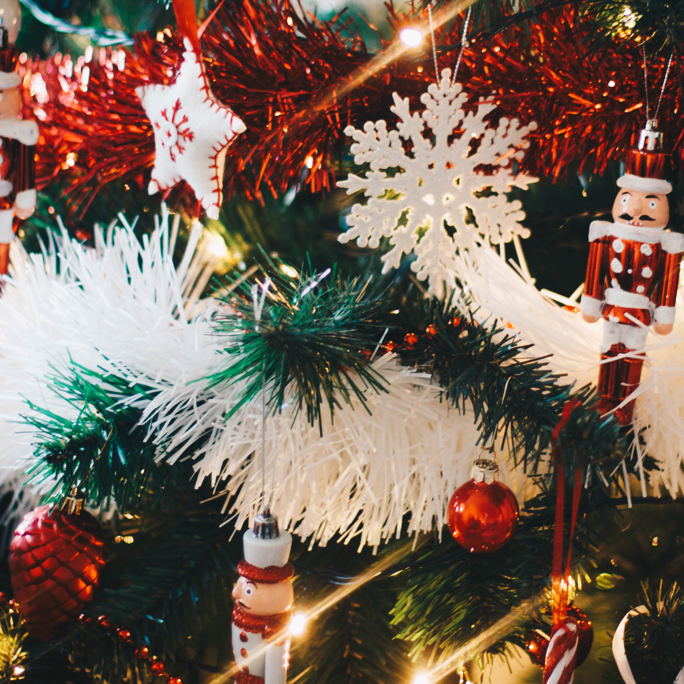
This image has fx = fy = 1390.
I need to know which is larger in reality, the nutcracker ornament at (631, 274) or the red ribbon at (558, 531).
(A) the red ribbon
(B) the nutcracker ornament
B
Distance of the red ribbon at (558, 531) from the lens?
(A) 930 mm
(B) 343 mm
(C) 1531 mm
(D) 565 mm
D
Would the nutcracker ornament at (631, 274) go between two walls 80 mm apart?
(A) Yes
(B) No
A
What's the distance from my viewpoint to the nutcracker ornament at (631, 274)?
(A) 279 mm
(B) 550 mm
(C) 142 mm
(D) 72 mm
B
How wide should I open the fingers to get around the white snowflake ornament at (436, 181)?
(A) 123 mm
(B) 56 mm
(C) 83 mm
C
